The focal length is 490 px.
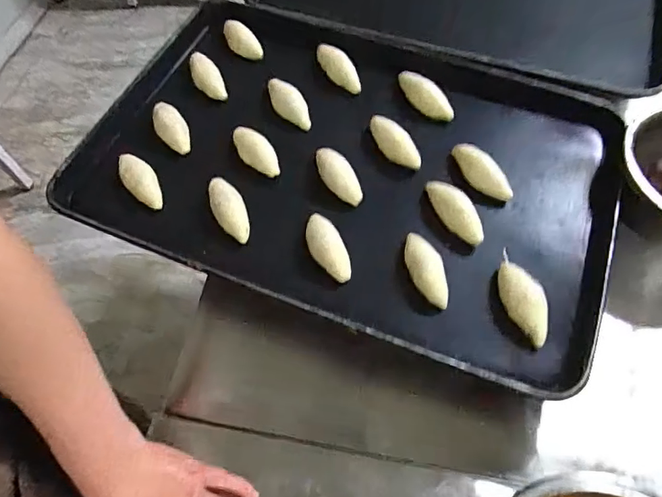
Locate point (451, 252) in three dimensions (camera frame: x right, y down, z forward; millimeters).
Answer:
(133, 5, 545)

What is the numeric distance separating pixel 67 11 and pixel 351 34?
1.919 metres

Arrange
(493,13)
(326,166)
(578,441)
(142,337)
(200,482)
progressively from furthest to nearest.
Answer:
1. (142,337)
2. (493,13)
3. (326,166)
4. (578,441)
5. (200,482)

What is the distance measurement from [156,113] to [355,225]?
28.2cm

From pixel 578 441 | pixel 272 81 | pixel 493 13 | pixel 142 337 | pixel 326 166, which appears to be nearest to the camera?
pixel 578 441

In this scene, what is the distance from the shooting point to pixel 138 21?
212.2 cm

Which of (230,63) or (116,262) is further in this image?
(116,262)

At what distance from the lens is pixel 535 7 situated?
1151mm

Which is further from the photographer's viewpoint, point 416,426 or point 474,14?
point 474,14

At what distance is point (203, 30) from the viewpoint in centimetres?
69.8

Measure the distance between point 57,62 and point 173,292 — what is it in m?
1.158

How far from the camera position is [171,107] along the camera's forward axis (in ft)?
1.981

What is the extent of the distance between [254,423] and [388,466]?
0.139 metres

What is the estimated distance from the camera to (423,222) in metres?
0.563

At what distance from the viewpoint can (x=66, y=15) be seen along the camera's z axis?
6.744ft

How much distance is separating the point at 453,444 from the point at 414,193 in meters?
0.275

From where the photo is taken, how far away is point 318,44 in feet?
2.246

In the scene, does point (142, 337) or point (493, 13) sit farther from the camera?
point (142, 337)

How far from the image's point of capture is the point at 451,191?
55.5cm

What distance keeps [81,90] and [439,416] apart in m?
1.908

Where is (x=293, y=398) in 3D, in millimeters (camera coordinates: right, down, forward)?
(-39, 157, 516)

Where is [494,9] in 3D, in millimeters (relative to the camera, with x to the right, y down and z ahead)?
(393, -573, 1186)

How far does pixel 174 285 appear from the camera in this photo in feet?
4.882
